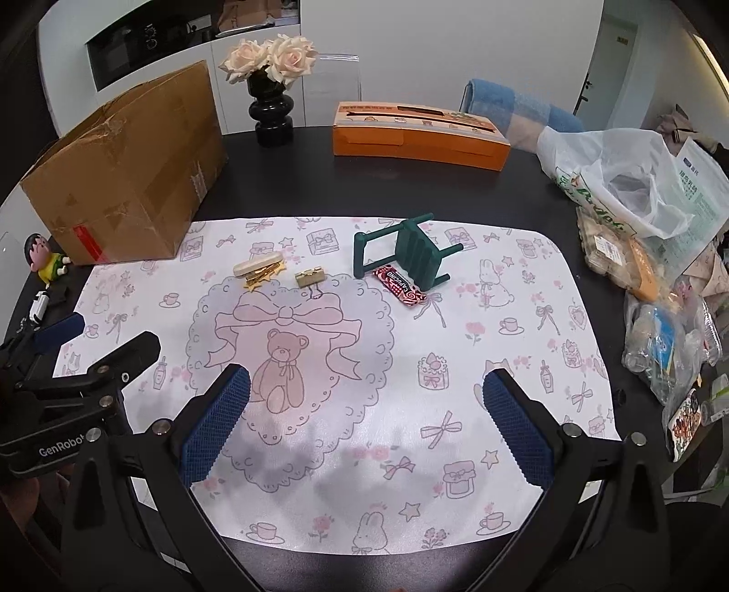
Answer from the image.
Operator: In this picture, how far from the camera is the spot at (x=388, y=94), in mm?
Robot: 1077 mm
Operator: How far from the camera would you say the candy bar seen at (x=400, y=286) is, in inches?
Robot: 12.0 in
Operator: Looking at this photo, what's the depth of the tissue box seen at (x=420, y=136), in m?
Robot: 0.439 m
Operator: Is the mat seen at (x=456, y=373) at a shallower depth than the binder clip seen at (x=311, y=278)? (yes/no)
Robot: yes
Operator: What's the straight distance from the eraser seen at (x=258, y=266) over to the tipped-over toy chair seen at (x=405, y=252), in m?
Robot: 0.172 m
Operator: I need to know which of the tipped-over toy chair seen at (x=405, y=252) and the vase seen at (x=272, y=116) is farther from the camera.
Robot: the vase
